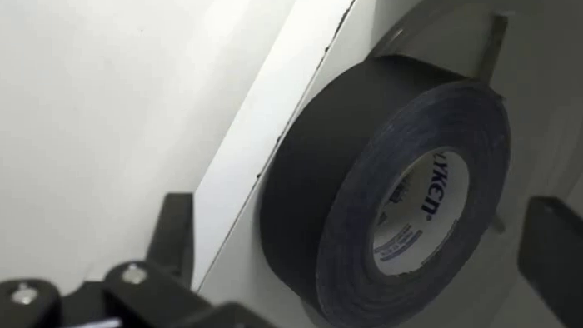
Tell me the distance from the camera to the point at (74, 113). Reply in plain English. 30.0 centimetres from the camera.
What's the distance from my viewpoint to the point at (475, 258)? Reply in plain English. Its depth is about 51.6 centimetres.
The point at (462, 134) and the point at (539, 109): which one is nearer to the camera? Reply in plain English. The point at (462, 134) is closer to the camera.
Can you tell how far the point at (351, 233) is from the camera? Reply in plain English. 30.6 centimetres, roughly.
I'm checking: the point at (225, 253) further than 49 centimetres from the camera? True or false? false
